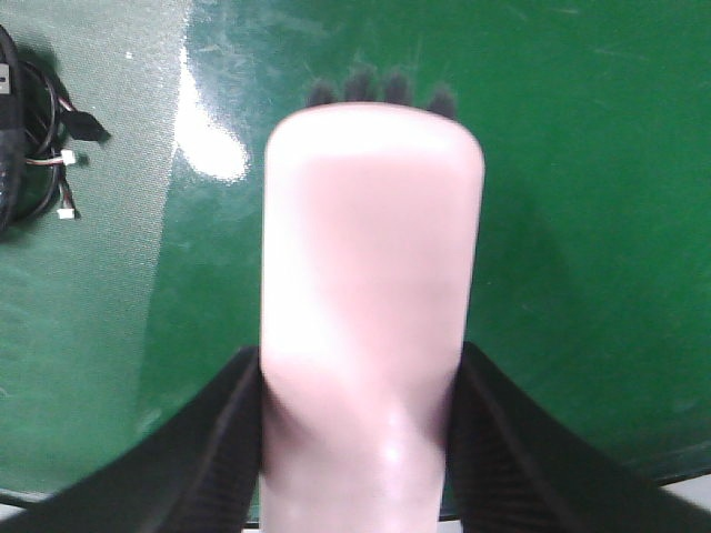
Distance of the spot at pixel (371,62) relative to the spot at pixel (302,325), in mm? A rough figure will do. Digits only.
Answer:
180
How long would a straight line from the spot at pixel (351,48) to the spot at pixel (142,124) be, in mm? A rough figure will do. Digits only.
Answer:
105
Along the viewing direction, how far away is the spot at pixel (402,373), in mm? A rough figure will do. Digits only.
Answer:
110
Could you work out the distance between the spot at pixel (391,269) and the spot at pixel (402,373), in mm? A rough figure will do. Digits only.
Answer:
21
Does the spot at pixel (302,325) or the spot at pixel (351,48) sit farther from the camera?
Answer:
spot at pixel (351,48)
